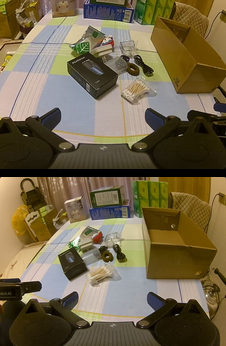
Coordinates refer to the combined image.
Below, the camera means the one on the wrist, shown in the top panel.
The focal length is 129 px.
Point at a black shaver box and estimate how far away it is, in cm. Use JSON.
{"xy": [92, 75], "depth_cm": 32.9}
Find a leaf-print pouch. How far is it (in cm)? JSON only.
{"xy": [82, 47], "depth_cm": 43.5}
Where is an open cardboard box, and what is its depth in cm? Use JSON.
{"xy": [187, 60], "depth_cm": 31.9}
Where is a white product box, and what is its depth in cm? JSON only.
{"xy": [63, 1], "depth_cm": 59.6}
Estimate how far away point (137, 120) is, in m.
0.30
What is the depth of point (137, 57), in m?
0.46
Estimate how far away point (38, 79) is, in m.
0.36
